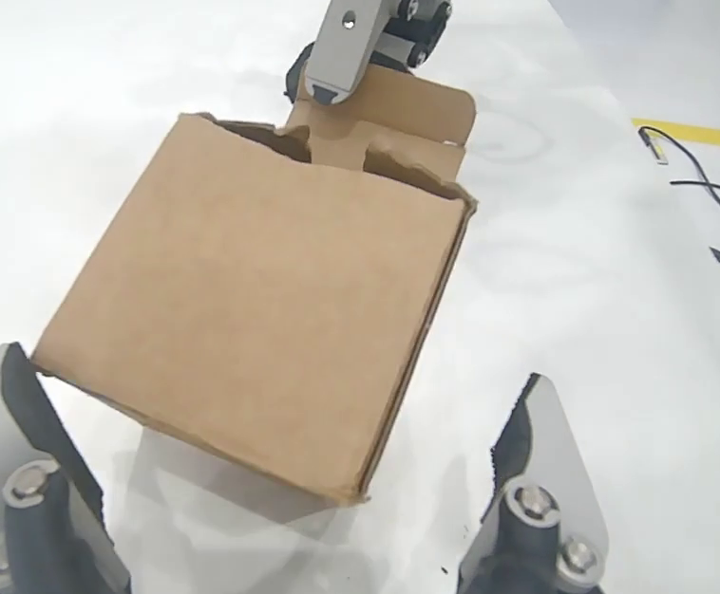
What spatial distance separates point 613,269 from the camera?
10.51 inches

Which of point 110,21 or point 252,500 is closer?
point 252,500

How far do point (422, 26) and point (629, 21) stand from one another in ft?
8.166

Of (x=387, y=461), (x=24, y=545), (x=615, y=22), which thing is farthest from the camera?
(x=615, y=22)

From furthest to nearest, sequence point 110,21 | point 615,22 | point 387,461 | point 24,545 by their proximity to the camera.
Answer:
point 615,22, point 110,21, point 387,461, point 24,545

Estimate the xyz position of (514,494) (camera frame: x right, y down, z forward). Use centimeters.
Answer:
(2.8, 3.6, 8.3)

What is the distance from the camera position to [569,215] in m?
0.293

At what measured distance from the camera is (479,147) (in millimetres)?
326

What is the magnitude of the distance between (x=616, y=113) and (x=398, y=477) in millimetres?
349

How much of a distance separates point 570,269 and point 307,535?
19.7 centimetres

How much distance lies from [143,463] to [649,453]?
8.08 inches

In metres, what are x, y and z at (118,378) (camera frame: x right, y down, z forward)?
(-0.051, 0.017, 0.089)

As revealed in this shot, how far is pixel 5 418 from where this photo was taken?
0.233ft

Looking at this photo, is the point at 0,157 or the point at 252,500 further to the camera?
the point at 0,157

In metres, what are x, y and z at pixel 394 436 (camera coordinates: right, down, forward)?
(0.014, 0.056, 0.181)

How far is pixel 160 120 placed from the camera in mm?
297

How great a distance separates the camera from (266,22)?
1.335 ft

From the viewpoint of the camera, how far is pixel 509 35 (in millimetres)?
453

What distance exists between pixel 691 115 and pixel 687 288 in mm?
1824

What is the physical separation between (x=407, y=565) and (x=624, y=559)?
81 millimetres

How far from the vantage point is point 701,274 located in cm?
27.7

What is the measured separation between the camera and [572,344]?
227 mm

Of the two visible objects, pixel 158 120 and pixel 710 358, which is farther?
pixel 158 120
